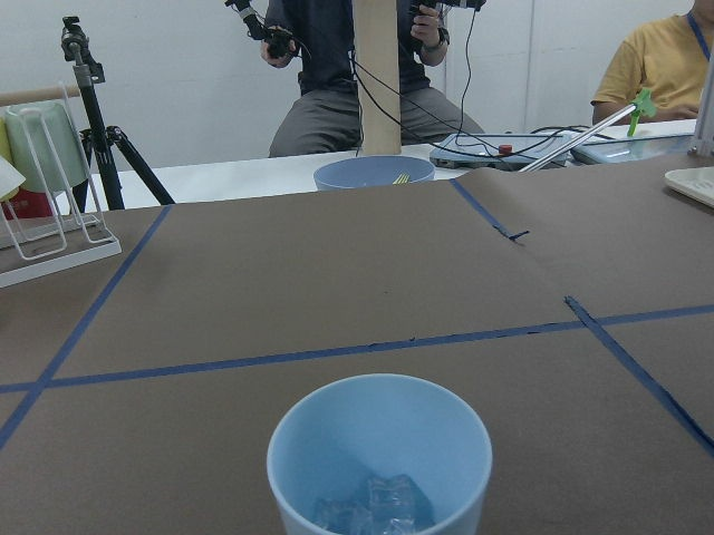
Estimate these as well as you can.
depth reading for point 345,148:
156 cm
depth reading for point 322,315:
43 cm
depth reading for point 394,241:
55 cm
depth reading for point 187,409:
33 cm
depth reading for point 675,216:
57 cm
